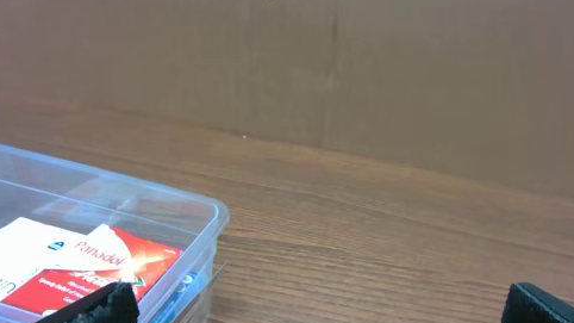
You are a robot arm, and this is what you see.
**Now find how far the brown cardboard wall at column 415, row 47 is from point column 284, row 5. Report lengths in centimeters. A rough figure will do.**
20 centimeters

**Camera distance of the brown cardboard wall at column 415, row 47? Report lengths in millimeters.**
534 millimeters

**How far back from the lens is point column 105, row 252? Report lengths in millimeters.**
274 millimeters

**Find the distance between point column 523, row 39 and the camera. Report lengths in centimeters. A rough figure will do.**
49 centimeters

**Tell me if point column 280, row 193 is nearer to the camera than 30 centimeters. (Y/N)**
N

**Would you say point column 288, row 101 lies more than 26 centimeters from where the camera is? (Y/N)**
Y

